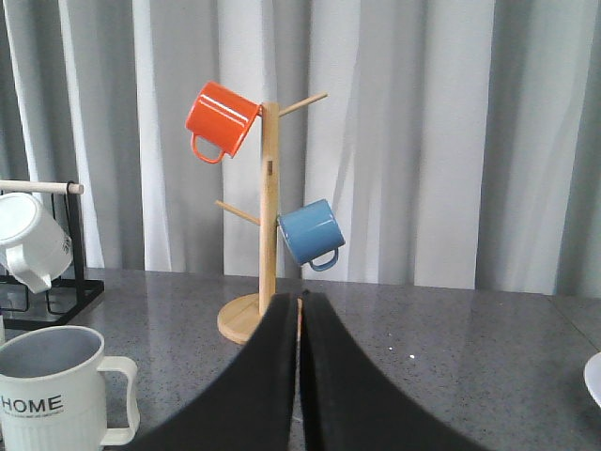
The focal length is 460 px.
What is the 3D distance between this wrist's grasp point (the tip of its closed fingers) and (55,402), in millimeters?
317

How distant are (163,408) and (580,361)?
476mm

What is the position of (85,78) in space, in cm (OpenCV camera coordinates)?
(-32.9, -20.7, 70.0)

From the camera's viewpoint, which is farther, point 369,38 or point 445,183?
point 445,183

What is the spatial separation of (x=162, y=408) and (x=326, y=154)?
0.411 metres

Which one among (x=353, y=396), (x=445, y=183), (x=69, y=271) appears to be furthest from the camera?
(x=69, y=271)

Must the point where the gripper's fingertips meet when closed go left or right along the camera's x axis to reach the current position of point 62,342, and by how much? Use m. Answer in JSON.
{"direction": "left", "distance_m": 0.214}

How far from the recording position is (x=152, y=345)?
0.565 metres

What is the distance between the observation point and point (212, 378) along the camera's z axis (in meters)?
0.504

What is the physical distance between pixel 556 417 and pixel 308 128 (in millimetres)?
479

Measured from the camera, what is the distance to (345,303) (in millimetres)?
681

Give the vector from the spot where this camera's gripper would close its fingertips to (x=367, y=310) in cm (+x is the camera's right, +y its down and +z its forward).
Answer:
(9.1, 10.5, 54.5)

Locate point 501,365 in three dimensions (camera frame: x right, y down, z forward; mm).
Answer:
(230, 175, 539)

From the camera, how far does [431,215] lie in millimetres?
715

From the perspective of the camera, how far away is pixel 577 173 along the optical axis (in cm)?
69.5

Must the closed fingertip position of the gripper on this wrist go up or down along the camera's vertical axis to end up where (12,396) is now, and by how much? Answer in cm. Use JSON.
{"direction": "down", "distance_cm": 10.1}

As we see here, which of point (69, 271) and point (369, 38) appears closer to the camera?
point (369, 38)

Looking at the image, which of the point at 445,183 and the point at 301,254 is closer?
the point at 301,254

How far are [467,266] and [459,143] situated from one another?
7.74 inches

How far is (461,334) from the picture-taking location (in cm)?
60.4

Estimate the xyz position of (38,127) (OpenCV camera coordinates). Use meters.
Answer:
(-0.417, -0.138, 0.729)

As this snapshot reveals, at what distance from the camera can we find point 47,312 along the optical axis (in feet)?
2.063

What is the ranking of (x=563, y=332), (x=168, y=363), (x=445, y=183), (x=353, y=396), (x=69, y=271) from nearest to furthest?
(x=353, y=396) < (x=168, y=363) < (x=563, y=332) < (x=445, y=183) < (x=69, y=271)

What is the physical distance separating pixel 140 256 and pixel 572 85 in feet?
2.375

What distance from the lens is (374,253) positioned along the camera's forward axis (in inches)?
29.54

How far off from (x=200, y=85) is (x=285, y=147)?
162mm

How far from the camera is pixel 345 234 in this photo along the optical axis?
730mm
